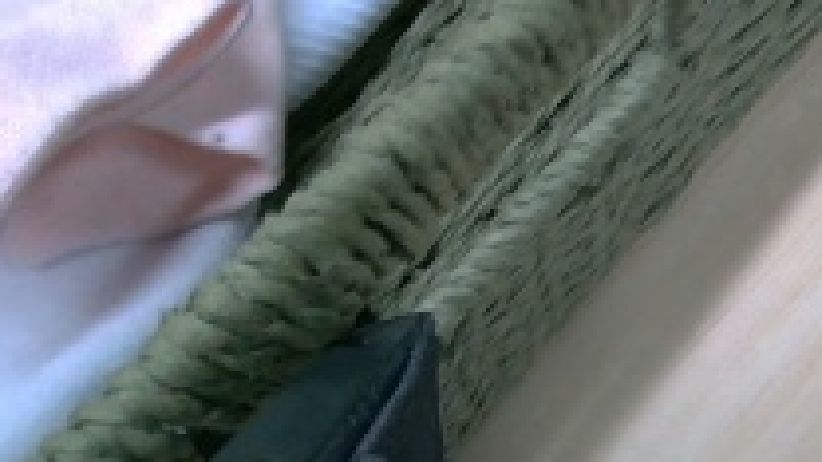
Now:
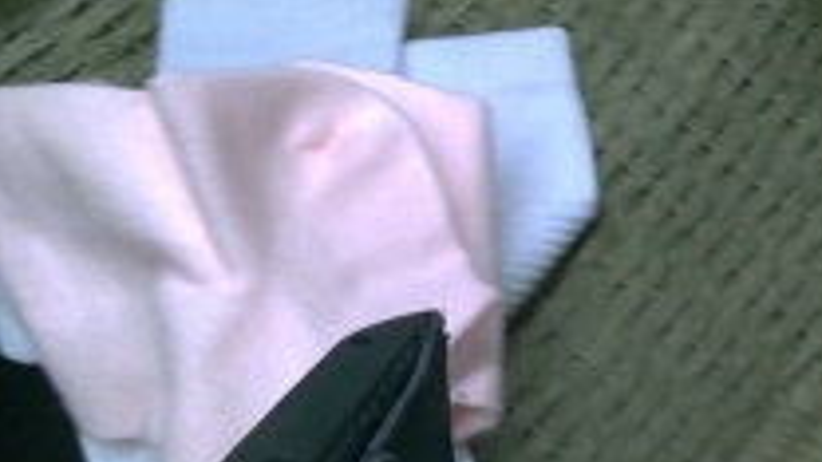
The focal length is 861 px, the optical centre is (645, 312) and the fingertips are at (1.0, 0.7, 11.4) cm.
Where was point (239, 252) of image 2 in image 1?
out of view
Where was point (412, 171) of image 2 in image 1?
out of view
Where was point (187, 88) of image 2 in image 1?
out of view
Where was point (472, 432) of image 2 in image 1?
[247, 198]
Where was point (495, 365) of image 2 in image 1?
[272, 111]
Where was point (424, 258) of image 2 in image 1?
out of view
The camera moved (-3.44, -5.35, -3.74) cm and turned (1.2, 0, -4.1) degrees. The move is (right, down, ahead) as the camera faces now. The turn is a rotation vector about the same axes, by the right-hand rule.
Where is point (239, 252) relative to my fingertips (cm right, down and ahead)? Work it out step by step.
Same point in image 1: out of view, so can't triangulate
Depth ≈ 18.1 cm
Right of the camera = (x − centre x) × depth / focal length = (239 − 645) × 18.1 / 861 = -8.5 cm
Down from the camera = (y − centre y) × depth / focal length = (252 − 312) × 18.1 / 861 = -1.3 cm
From the fingertips = (right, down, depth) − fingertips = (-8.5, -1.3, 18.1) − (1.0, 0.7, 11.4) = (-9.5, -2.0, 6.7) cm
Would the fingertips close on that exact spot? no
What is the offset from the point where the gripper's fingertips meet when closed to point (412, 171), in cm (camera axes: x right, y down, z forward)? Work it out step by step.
Same point in image 1: out of view, so can't triangulate
Depth ≈ 19.5 cm
Right of the camera = (x − centre x) × depth / focal length = (412 − 645) × 19.5 / 861 = -5.3 cm
Down from the camera = (y − centre y) × depth / focal length = (171 − 312) × 19.5 / 861 = -3.2 cm
From the fingertips = (right, down, depth) − fingertips = (-5.3, -3.2, 19.5) − (1.0, 0.7, 11.4) = (-6.3, -3.9, 8.1) cm
Would the fingertips close on that exact spot? no
